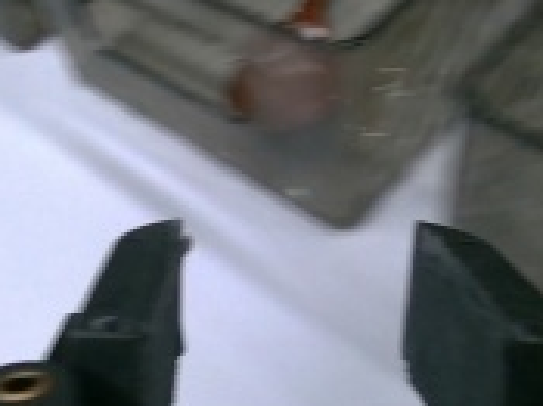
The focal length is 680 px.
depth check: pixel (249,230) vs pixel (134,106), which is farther Pixel (134,106)
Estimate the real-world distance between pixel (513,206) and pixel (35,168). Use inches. 7.0 in
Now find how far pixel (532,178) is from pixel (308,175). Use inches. 3.1 in
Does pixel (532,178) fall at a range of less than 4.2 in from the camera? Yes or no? No
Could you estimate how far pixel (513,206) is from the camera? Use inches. 6.3 in
